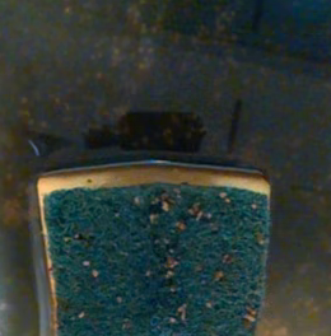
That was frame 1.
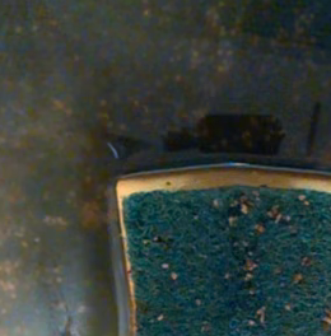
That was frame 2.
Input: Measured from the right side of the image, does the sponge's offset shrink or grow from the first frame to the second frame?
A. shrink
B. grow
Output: A
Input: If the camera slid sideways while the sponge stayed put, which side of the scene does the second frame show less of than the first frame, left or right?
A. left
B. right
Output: B
